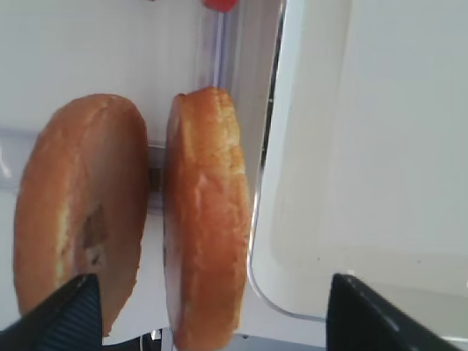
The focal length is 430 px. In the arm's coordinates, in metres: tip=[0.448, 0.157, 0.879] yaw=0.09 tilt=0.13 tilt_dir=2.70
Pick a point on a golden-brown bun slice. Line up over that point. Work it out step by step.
Golden-brown bun slice: pixel (206, 191)
Going straight down, the gripper lands at: (214, 291)
Offset right in the image: about -0.003 m
Offset up in the image: about 0.027 m
Image right, in the arm's axes = (cos(yaw), sin(yaw)) = (cos(0.09), sin(0.09)) = (0.996, 0.090)
Image up, in the arm's axes = (-sin(yaw), cos(yaw)) = (-0.090, 0.996)
Move = offset right * image right + offset up * image up = -0.003 * (0.996, 0.090) + 0.027 * (-0.090, 0.996) = (-0.005, 0.027) m
New position = tip + move = (0.448, 0.157) + (-0.005, 0.027) = (0.443, 0.184) m
Length of the move = sqrt((-0.005)^2 + 0.027^2) = 0.027 m
Already lined up (within 0.02 m)? 0.027 >= 0.02, so no
